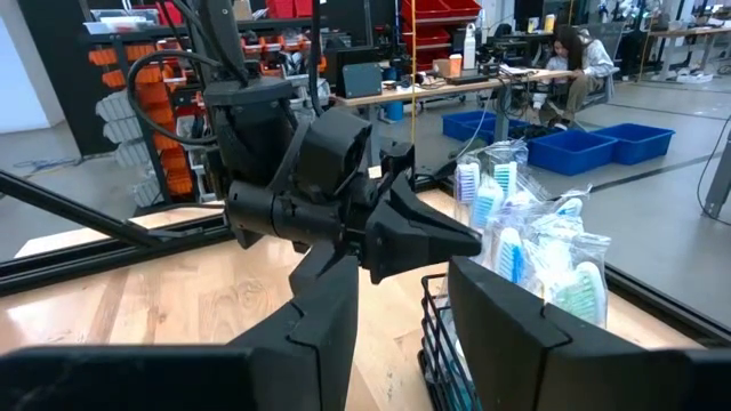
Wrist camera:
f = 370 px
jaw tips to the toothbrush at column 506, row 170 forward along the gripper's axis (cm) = 15.7
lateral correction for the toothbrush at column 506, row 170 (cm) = right by 8.8
